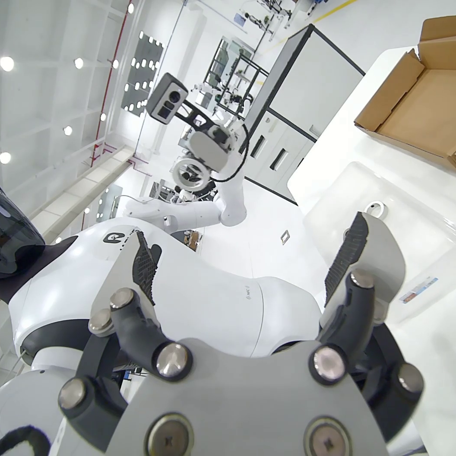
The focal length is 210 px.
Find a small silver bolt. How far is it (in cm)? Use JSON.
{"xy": [72, 393], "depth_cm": 5.7}
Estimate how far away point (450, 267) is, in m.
0.309
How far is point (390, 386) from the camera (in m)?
0.062
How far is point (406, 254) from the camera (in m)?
0.380
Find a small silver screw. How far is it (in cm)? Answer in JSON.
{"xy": [172, 358], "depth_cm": 5.4}
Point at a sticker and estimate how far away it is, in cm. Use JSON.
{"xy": [423, 285], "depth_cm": 33.5}
